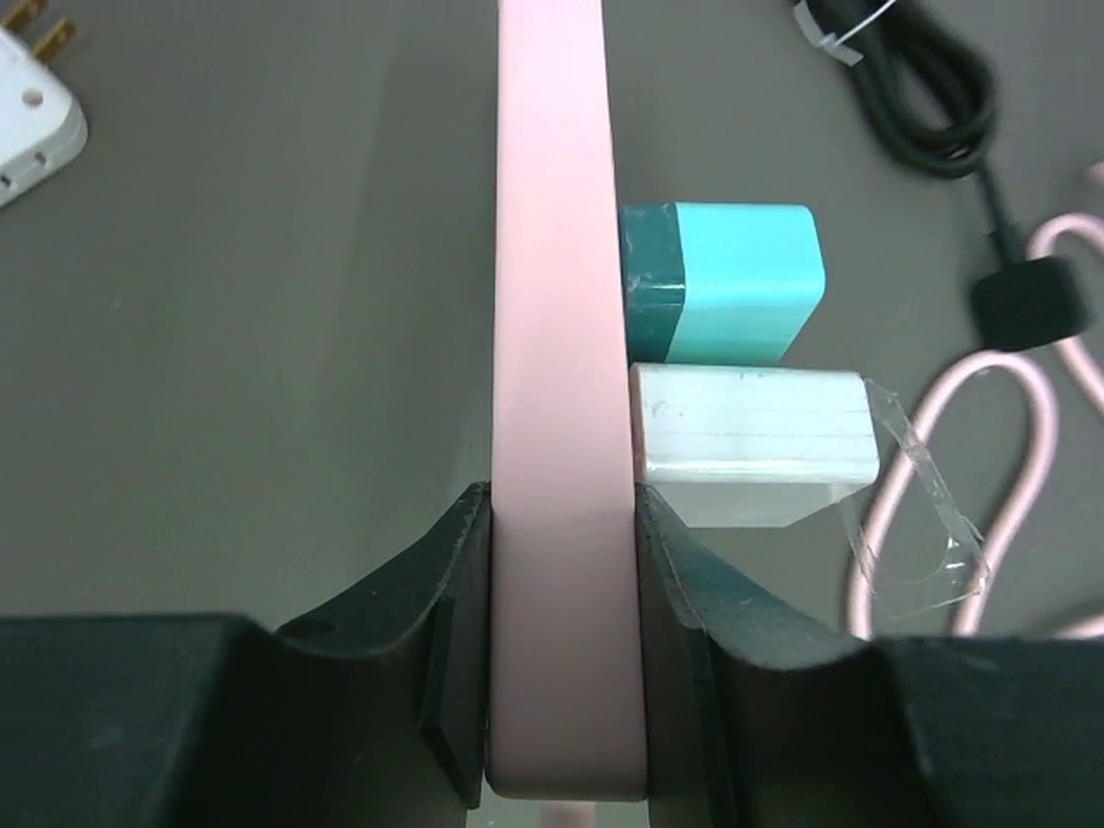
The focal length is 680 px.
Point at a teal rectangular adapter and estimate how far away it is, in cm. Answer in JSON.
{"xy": [721, 280], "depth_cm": 14.6}
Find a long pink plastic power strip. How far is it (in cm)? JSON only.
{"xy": [564, 616], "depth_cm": 11.6}
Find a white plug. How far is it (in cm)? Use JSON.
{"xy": [43, 128], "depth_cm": 21.4}
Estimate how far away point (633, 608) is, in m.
0.117
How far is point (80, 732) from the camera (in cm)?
3.1
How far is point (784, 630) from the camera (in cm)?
7.2
